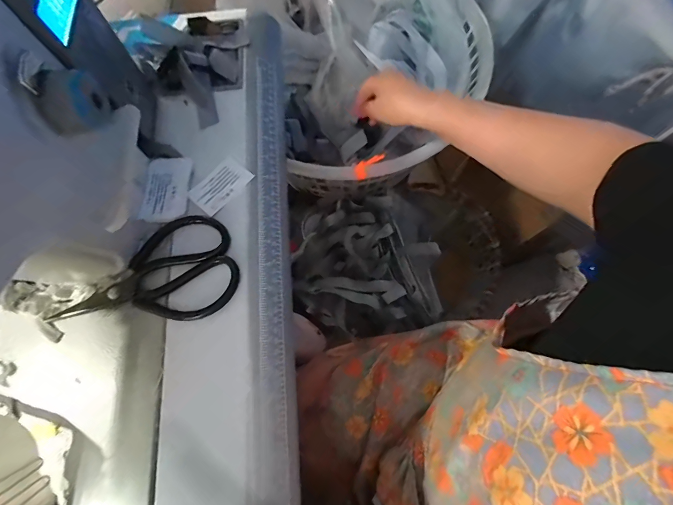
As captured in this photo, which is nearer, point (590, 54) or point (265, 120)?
point (265, 120)

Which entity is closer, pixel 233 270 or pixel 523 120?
pixel 233 270

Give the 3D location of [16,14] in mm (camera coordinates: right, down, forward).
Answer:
(-209, -155, 211)

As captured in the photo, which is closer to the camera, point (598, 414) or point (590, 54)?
point (598, 414)

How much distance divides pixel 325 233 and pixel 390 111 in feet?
1.007

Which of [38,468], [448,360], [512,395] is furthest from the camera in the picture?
[448,360]

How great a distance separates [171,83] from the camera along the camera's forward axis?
15.25 inches

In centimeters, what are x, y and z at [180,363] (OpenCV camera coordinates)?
(-17.9, 12.8, 36.9)

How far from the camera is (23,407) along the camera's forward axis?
11.55 inches

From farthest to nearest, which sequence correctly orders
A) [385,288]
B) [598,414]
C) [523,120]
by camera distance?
[385,288], [523,120], [598,414]

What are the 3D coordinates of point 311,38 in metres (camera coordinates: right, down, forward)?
(-0.043, -0.364, 0.560)

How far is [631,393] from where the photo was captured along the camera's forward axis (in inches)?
6.56

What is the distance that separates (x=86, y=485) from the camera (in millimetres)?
277

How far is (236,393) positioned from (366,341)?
0.233m

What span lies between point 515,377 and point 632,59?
1.830ft

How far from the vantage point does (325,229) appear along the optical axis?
0.687 meters

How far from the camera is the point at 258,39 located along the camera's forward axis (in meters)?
0.419

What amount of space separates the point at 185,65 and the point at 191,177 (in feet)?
0.435

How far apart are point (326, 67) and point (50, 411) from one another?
59.9 centimetres

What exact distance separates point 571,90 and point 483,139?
1.265 ft

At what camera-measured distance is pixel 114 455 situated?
284 millimetres

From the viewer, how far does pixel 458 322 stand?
470 millimetres

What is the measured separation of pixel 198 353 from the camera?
1.272 feet
